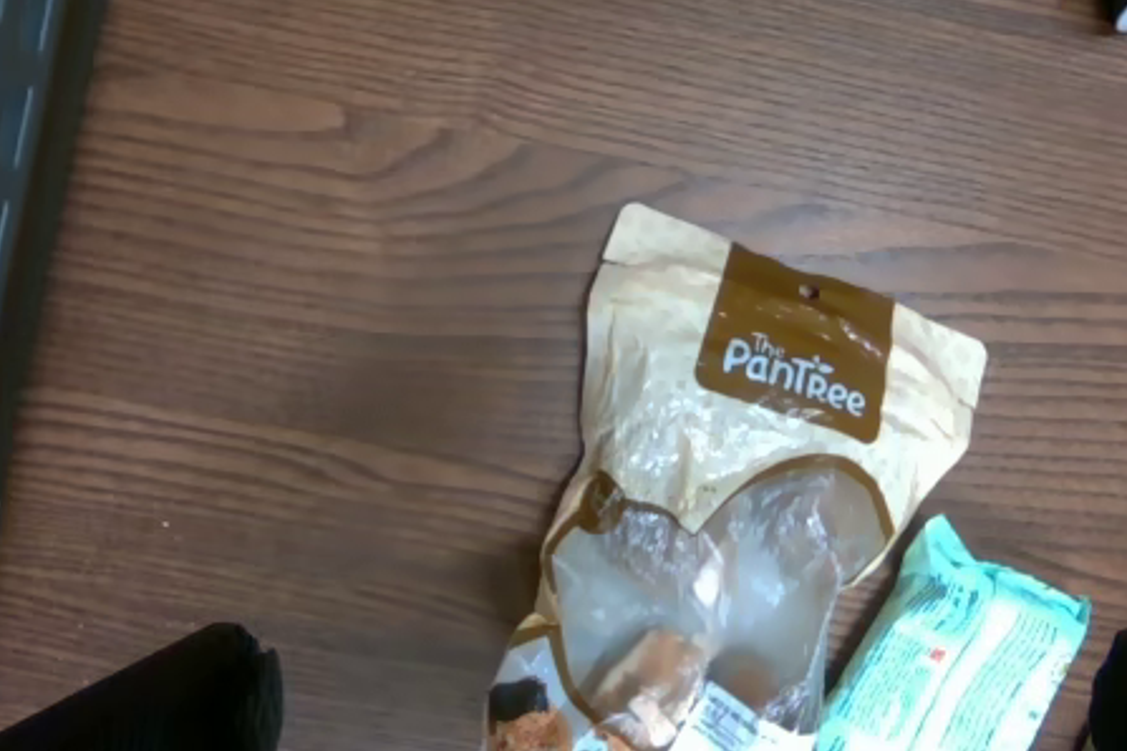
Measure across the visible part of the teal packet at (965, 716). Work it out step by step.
True span ≈ 7.4 cm
Edges: (855, 657), (1029, 750)
Span in the image = √((1029 − 855)² + (750 − 657)²) = 197 px
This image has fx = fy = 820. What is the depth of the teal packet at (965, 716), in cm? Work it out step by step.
Depth = focal length × true span ÷ span in the image = 820 × 7.4 ÷ 197 = 30.8 cm
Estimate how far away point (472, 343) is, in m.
0.310
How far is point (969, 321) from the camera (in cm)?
32.6
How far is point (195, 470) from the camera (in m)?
0.302
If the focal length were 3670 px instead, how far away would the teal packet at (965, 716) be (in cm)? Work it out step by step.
Depth = focal length × true span ÷ span in the image = 3670 × 7.4 ÷ 197 = 137.9 cm
